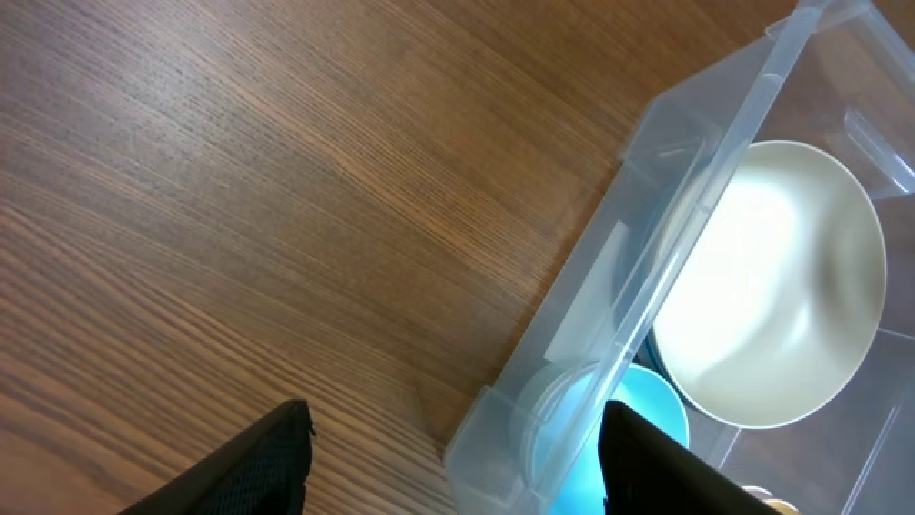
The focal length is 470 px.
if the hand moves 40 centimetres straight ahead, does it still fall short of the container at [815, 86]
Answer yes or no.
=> No
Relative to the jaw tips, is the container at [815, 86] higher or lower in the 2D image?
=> Higher
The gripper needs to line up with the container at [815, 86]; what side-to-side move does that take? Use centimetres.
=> 22.9 centimetres right
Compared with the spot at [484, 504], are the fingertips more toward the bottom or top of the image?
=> Top
